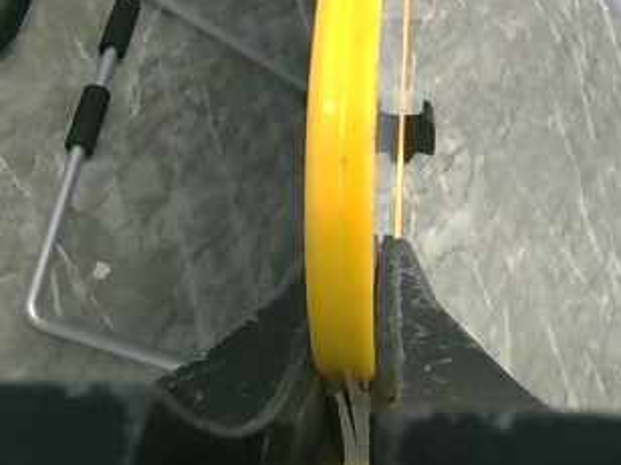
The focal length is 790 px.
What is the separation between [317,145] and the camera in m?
0.07

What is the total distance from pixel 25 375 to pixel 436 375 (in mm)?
215

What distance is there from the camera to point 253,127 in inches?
14.27

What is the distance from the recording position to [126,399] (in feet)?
0.12

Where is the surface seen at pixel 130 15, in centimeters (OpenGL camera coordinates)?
(-7.5, 9.1, -33.1)

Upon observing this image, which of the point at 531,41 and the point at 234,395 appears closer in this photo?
the point at 234,395

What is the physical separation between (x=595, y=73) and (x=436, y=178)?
10.41 inches

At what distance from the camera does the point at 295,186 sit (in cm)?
36.8

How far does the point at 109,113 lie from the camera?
31.7cm

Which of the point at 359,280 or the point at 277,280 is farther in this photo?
the point at 277,280

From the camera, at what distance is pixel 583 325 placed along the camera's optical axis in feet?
1.61

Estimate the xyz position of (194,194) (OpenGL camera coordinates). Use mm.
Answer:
(-47, 16, -331)

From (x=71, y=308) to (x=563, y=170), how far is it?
0.36 m

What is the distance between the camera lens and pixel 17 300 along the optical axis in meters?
0.28

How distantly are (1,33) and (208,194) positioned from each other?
0.10 m

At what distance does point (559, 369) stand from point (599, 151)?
20.1 cm

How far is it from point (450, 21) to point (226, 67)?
198 millimetres

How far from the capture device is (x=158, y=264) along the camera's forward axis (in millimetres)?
311

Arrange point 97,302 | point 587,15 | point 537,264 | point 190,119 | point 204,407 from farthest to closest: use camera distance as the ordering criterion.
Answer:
point 587,15 > point 537,264 > point 190,119 > point 97,302 > point 204,407

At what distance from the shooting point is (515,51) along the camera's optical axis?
1.783 ft

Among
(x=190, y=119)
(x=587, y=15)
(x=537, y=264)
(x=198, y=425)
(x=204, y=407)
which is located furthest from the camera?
(x=587, y=15)

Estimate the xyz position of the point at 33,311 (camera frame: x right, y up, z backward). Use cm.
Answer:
(-9.0, -2.5, -27.4)

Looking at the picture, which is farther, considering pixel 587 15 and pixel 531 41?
pixel 587 15
